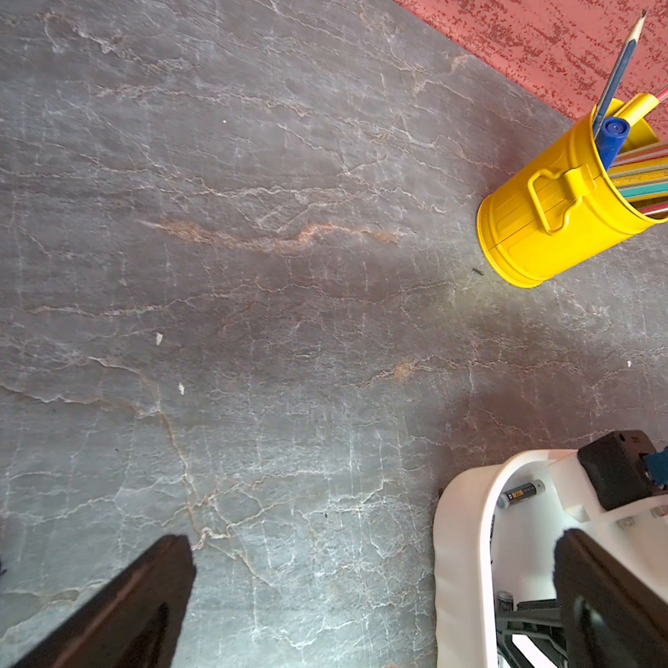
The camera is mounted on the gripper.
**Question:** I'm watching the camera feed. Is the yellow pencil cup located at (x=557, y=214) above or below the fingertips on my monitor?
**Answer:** In the picture, the yellow pencil cup located at (x=557, y=214) is above the fingertips.

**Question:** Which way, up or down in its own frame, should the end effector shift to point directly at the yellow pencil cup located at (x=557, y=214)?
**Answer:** In the tool frame, the vertical direction toward the yellow pencil cup located at (x=557, y=214) is up.

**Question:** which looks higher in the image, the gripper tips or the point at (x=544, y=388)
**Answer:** In the image, the point at (x=544, y=388) appears higher than the gripper tips.

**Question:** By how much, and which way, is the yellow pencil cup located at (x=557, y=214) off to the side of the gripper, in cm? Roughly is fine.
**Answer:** For the yellow pencil cup located at (x=557, y=214): 13 cm to the right.

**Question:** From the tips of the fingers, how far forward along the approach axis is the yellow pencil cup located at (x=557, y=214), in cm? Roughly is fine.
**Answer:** Still 22 cm.

